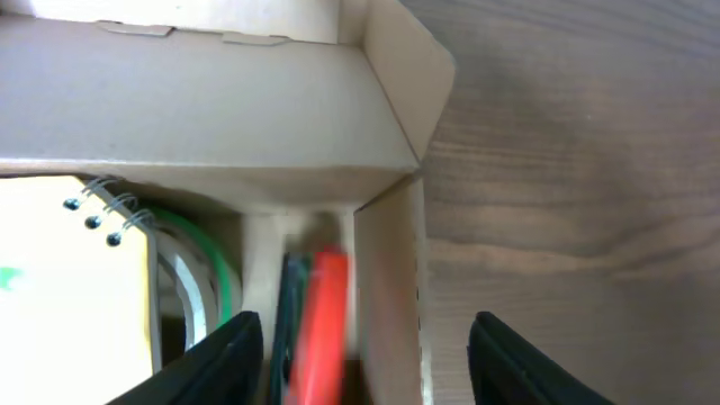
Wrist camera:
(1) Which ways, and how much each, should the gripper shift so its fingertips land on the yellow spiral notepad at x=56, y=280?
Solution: Left 9.0 cm, then up 0.5 cm, then forward 1.5 cm.
